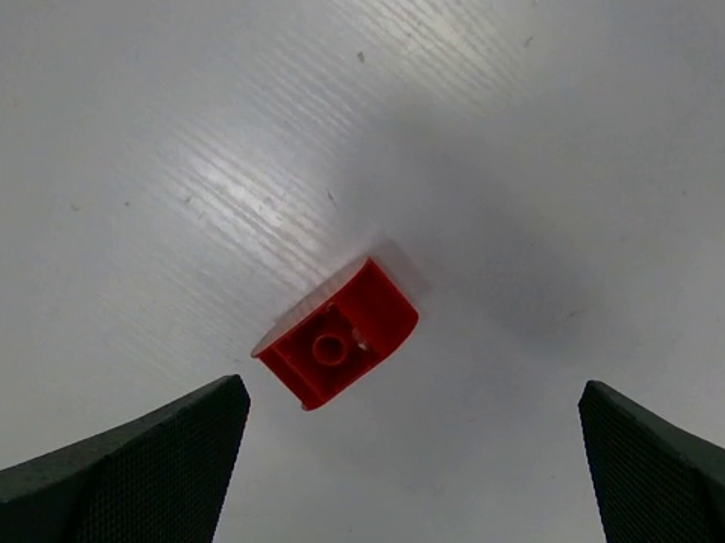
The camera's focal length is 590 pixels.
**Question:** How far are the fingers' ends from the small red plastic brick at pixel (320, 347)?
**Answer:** approx 86 millimetres

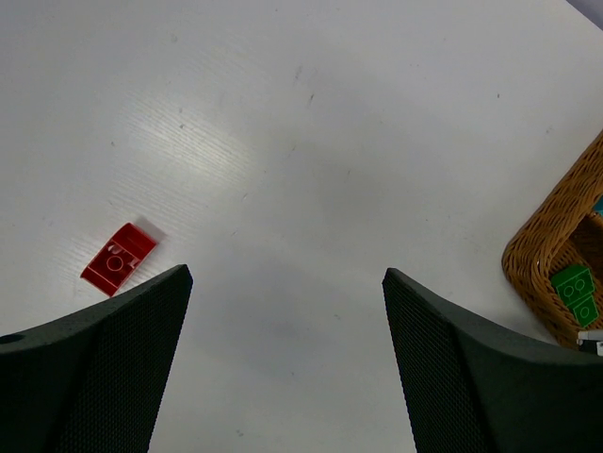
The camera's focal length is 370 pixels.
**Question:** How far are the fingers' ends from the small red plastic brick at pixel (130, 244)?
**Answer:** approx 221 millimetres

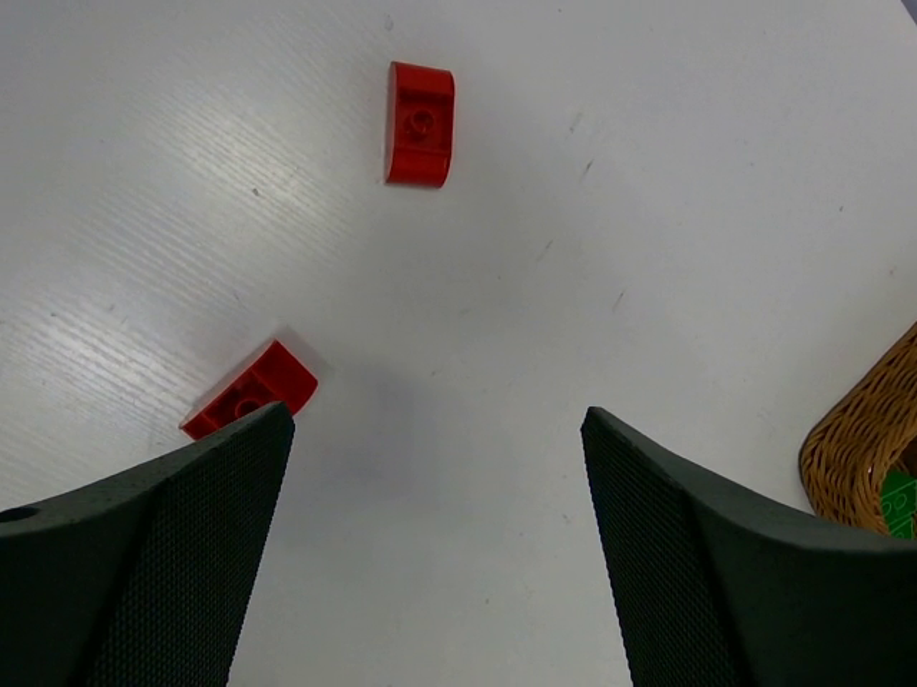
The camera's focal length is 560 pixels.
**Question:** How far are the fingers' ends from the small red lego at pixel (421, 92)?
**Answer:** approx 202 millimetres

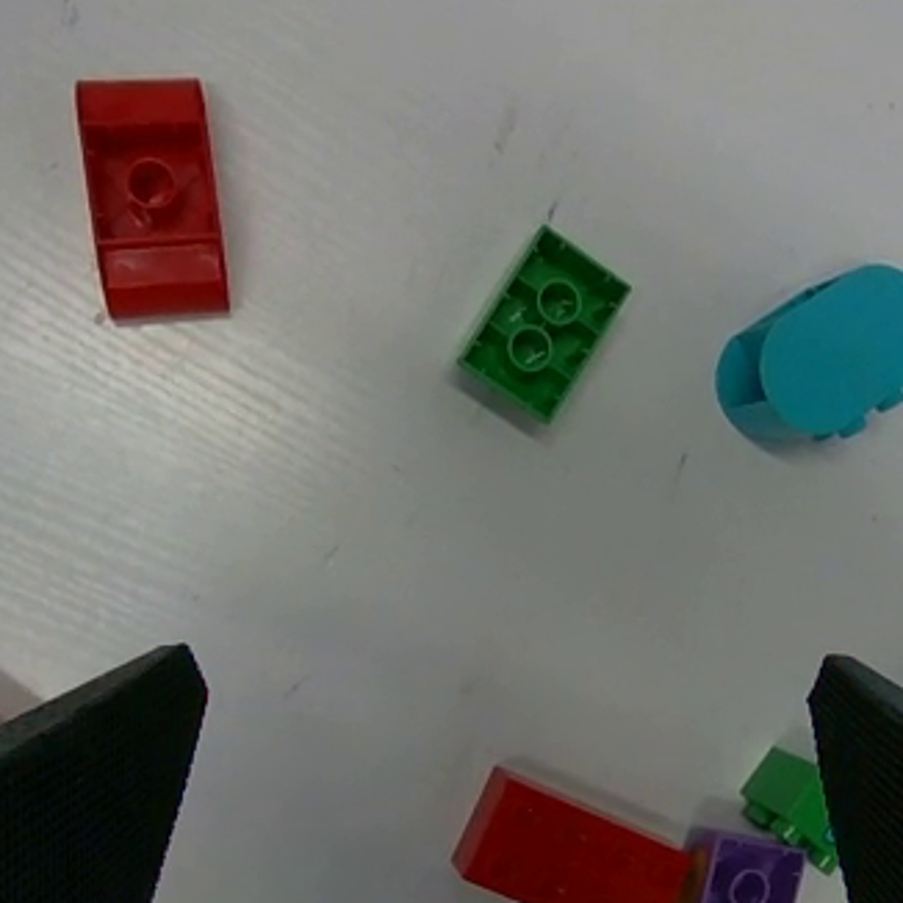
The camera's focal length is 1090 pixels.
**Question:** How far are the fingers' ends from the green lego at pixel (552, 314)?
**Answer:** approx 187 millimetres

